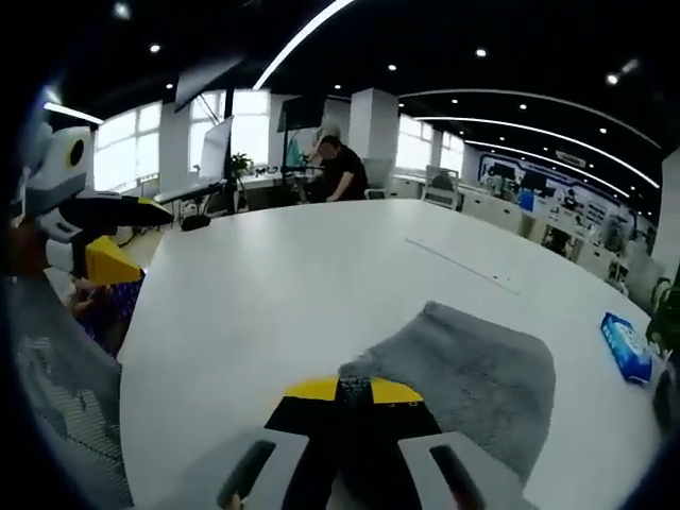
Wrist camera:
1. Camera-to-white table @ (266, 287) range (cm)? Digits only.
30
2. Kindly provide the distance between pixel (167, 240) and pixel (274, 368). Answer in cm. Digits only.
53
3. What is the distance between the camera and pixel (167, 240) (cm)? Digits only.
45
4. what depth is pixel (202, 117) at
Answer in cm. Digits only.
254
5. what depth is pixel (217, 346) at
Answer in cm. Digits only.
19
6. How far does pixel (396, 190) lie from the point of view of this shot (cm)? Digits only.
315
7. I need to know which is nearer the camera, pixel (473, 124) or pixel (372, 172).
pixel (372, 172)
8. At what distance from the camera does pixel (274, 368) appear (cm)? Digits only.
18
